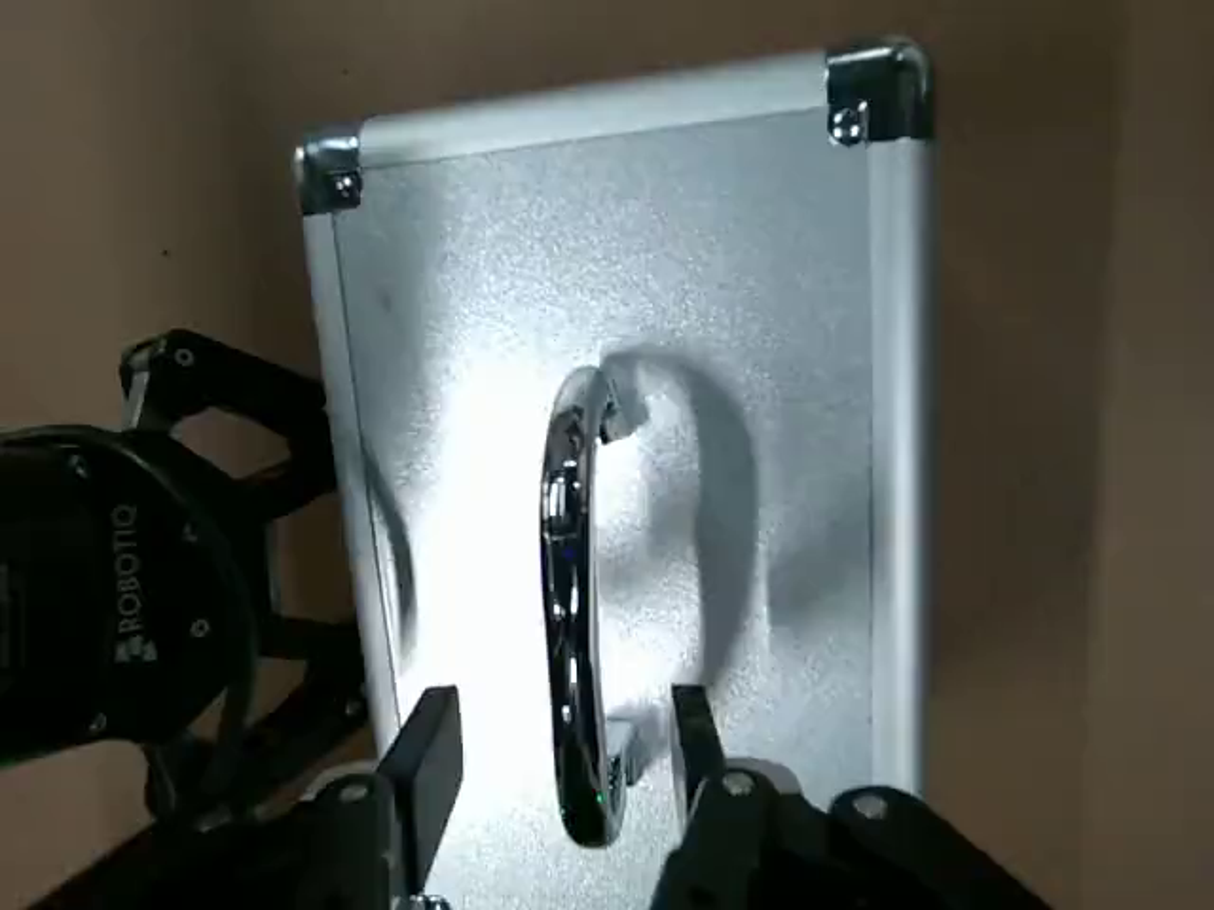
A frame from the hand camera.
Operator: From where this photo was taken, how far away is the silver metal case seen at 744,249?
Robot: 16.6 centimetres
